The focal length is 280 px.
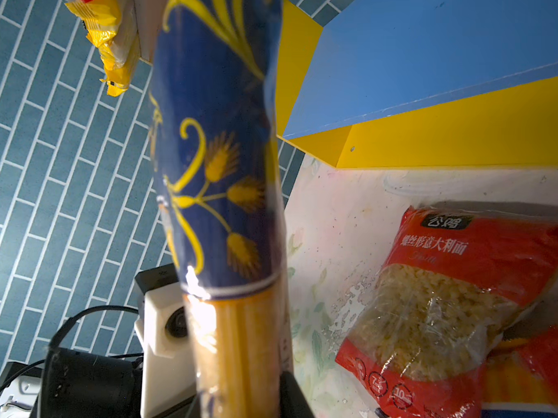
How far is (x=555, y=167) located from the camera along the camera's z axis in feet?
0.985

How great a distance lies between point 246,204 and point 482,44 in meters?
0.269

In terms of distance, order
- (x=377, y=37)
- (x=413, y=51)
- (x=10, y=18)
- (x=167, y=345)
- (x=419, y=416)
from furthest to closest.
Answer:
(x=10, y=18)
(x=377, y=37)
(x=413, y=51)
(x=419, y=416)
(x=167, y=345)

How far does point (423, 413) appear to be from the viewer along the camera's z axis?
251 mm

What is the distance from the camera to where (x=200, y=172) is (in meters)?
0.058

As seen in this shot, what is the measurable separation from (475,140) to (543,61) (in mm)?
178

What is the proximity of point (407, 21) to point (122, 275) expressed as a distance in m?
0.690

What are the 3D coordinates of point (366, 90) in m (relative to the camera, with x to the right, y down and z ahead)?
(0.099, -0.130, 0.353)

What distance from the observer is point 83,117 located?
573 mm

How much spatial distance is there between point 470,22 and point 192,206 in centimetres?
30.2

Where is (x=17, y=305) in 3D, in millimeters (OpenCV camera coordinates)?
(-584, 201, 538)

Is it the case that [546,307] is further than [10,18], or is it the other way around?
[10,18]

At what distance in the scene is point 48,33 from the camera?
1.760 feet

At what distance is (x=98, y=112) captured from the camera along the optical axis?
1.919ft

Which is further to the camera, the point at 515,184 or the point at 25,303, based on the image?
the point at 25,303

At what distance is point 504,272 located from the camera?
250 millimetres

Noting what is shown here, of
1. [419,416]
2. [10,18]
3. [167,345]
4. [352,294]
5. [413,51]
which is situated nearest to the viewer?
[167,345]

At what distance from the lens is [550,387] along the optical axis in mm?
204

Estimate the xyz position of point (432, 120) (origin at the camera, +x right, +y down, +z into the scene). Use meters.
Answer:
(0.210, -0.114, 0.428)

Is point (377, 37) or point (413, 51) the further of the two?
point (377, 37)

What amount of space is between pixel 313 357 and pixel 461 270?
11.27 inches

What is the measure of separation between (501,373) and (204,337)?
0.869 feet

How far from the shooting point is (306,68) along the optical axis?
21.08 inches
